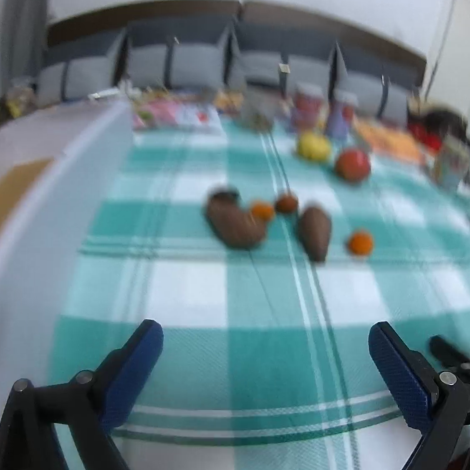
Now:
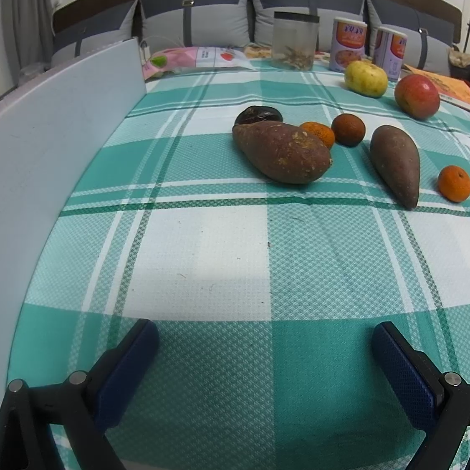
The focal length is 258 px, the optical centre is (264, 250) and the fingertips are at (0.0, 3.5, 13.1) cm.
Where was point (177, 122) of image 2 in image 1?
[162, 184]
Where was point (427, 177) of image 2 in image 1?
[340, 237]
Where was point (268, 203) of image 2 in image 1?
[226, 259]
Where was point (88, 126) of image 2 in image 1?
[97, 183]
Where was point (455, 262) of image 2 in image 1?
[347, 298]
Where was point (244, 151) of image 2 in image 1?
[212, 221]
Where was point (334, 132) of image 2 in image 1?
[276, 206]
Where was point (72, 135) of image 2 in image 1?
[88, 191]
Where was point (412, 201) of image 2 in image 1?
[321, 259]
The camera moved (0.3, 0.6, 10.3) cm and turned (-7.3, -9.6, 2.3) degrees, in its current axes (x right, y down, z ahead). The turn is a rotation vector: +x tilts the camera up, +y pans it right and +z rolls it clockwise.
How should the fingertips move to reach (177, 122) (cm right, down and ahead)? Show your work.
In image 1: (162, 184)
Lens distortion: too large to triangulate
Depth by eye ~ 24.0 cm
Right of the camera ~ -9.3 cm
Down from the camera ~ -13.6 cm
Offset = (right, down, depth) - fingertips = (-9.3, -13.6, 24.0) - (0.0, 3.5, 13.1) = (-9.3, -17.1, 10.9) cm
If I closed now, would that point be between the fingertips? no
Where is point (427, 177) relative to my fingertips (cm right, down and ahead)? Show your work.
In image 1: (340, 237)
Lens distortion: too large to triangulate
Depth by eye ~ 19.2 cm
Right of the camera ~ 14.6 cm
Down from the camera ~ -6.6 cm
Offset = (right, down, depth) - fingertips = (14.6, -6.6, 19.2) - (0.0, 3.5, 13.1) = (14.6, -10.1, 6.1) cm
If I closed now, would that point be between the fingertips? no
